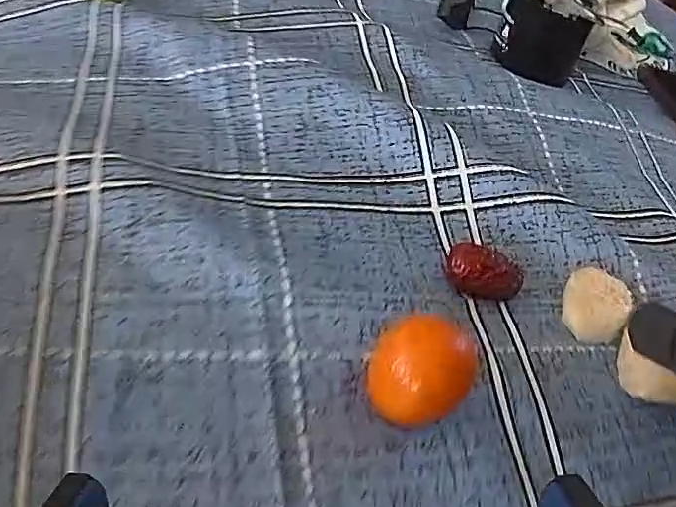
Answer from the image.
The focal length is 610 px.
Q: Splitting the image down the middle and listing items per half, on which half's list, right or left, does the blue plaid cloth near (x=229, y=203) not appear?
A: right
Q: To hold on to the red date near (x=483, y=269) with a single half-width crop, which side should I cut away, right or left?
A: left
